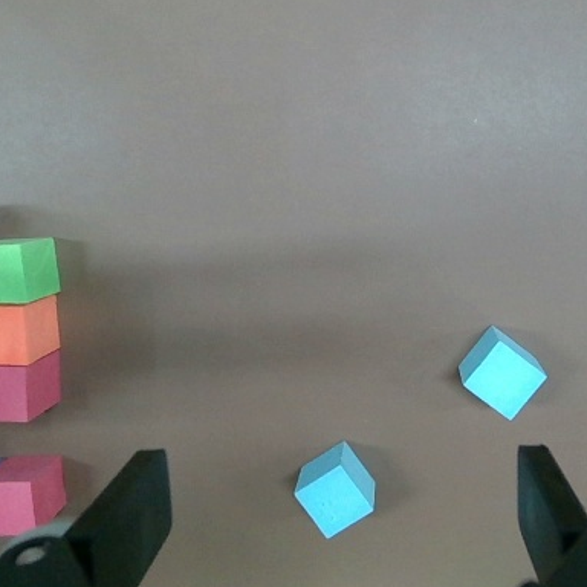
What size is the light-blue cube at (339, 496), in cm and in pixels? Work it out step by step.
True size ≈ 7.4 cm
Edges: (315, 459), (356, 520)
Size in pixels = √((356 − 315)² + (520 − 459)²) = 73 px
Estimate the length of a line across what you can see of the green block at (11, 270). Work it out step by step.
True size ≈ 6.2 cm
Edges: (7, 240), (16, 302)
Size in pixels = √((16 − 7)² + (302 − 240)²) = 63 px
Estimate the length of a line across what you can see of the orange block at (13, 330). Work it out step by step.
True size ≈ 6.0 cm
Edges: (11, 306), (17, 364)
Size in pixels = √((17 − 11)² + (364 − 306)²) = 58 px
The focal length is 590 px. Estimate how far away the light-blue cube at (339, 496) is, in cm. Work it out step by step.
Depth = focal length × true size ÷ size in pixels = 590 × 7.4 ÷ 73 = 59.8 cm
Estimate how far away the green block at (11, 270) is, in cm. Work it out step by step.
Depth = focal length × true size ÷ size in pixels = 590 × 6.2 ÷ 63 = 58.1 cm
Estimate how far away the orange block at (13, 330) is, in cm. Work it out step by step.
Depth = focal length × true size ÷ size in pixels = 590 × 6.0 ÷ 58 = 61.0 cm
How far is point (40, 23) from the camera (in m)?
0.607
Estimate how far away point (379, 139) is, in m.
0.610
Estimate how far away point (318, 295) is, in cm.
63.3
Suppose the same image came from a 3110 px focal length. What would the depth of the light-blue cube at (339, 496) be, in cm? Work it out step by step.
Depth = focal length × true size ÷ size in pixels = 3110 × 7.4 ÷ 73 = 315.3 cm
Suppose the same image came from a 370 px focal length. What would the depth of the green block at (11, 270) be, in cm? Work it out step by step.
Depth = focal length × true size ÷ size in pixels = 370 × 6.2 ÷ 63 = 36.4 cm
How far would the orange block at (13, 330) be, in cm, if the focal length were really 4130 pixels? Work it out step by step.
Depth = focal length × true size ÷ size in pixels = 4130 × 6.0 ÷ 58 = 427.2 cm
